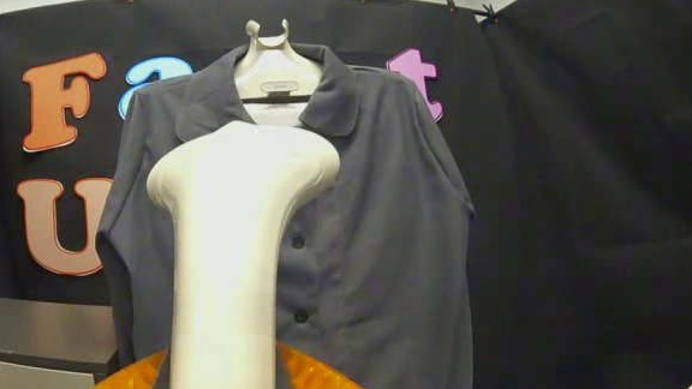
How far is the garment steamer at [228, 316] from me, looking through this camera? 112 mm
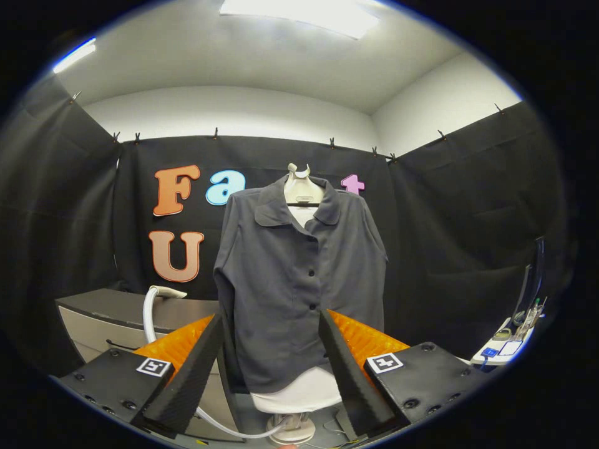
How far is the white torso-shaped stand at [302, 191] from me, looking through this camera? 574 mm
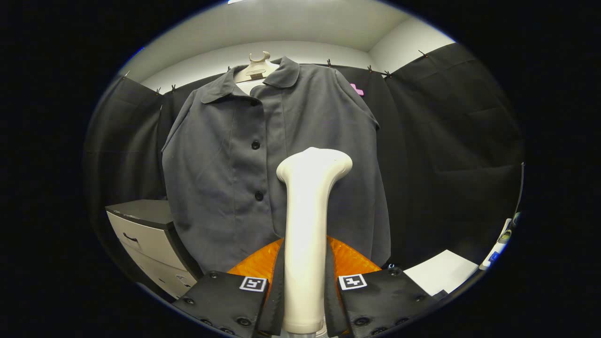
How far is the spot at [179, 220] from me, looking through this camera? 209 mm
